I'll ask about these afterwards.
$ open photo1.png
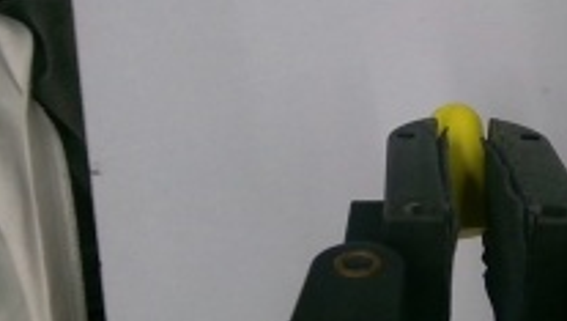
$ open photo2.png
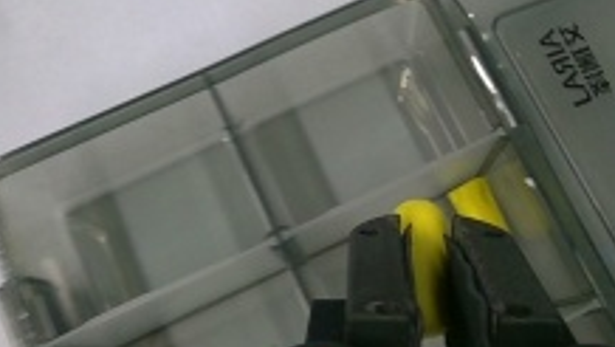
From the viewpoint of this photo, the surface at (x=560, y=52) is 0.180 metres away.
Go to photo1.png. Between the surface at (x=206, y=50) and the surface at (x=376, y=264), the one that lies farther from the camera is the surface at (x=206, y=50).
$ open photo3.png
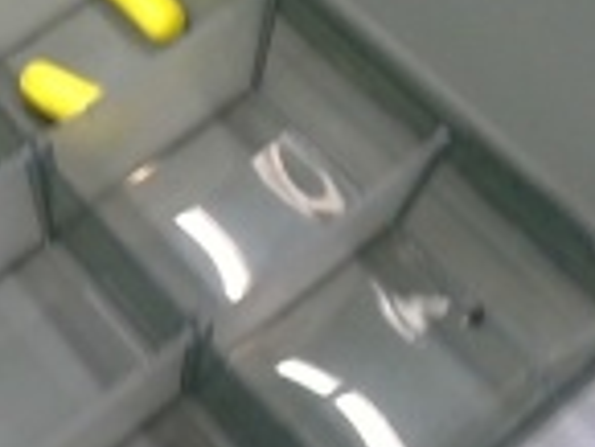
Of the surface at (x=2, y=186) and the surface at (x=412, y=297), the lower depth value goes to the surface at (x=2, y=186).
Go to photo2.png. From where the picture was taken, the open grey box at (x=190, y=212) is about 0.197 metres away.
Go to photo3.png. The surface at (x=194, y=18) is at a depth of 0.228 metres.
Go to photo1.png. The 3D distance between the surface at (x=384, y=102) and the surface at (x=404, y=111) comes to 0.006 metres.
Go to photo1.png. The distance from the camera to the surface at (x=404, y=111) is 0.165 metres.
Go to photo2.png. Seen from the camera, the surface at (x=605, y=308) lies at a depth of 0.142 metres.
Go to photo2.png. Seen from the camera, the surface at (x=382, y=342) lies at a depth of 0.072 metres.
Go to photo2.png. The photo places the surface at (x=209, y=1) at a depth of 0.217 metres.
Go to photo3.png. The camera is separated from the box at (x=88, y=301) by 0.198 metres.
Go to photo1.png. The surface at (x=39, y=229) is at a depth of 0.284 metres.
